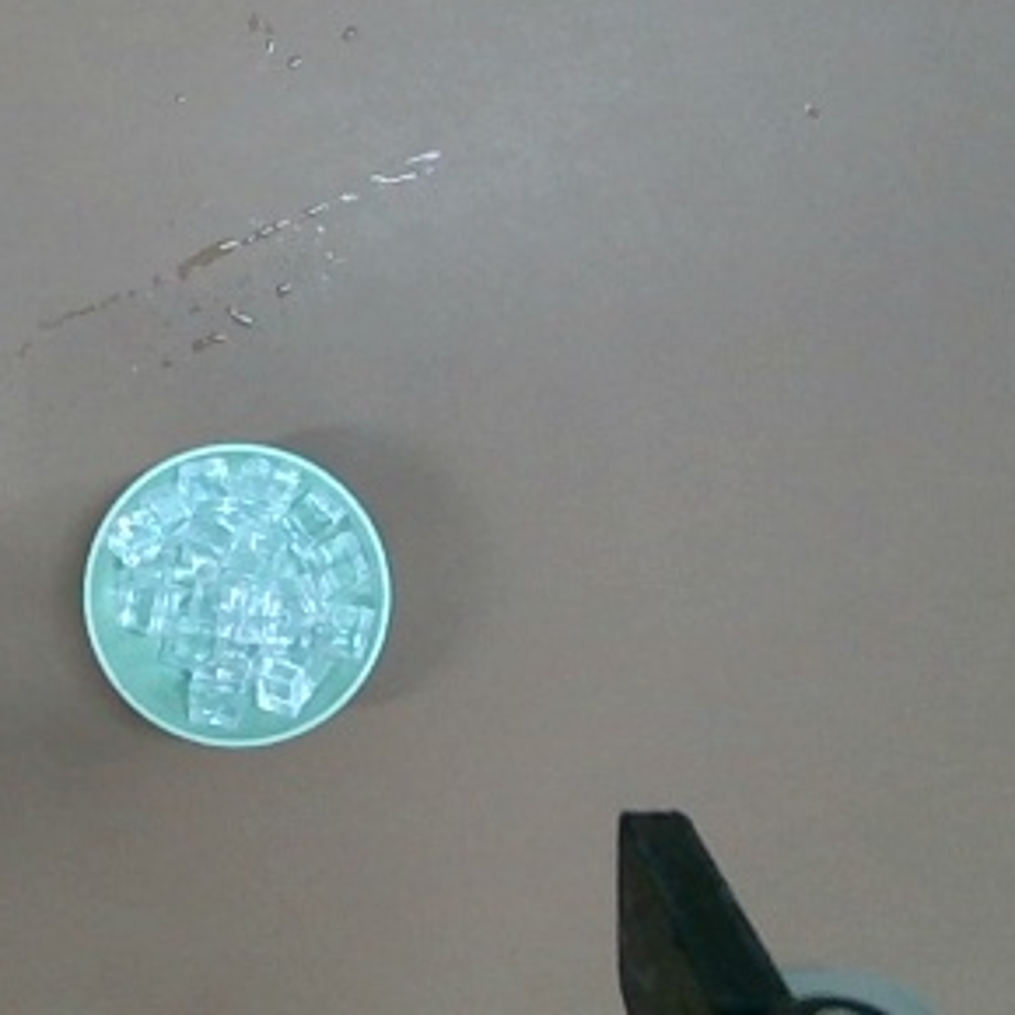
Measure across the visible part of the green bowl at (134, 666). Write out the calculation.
True size ≈ 13.4 cm
Opposite edges: (238, 446), (238, 747)
Size in the image = 747 - 446 = 301 px
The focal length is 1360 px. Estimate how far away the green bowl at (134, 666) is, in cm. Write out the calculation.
Depth = focal length * true size / size in the image = 1360 * 13.4 / 301 = 60.5 cm
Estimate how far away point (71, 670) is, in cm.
64.7
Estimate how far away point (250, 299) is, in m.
0.642
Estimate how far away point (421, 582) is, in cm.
64.7
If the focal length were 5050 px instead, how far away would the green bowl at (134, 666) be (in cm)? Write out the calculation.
Depth = focal length * true size / size in the image = 5050 * 13.4 / 301 = 224.8 cm
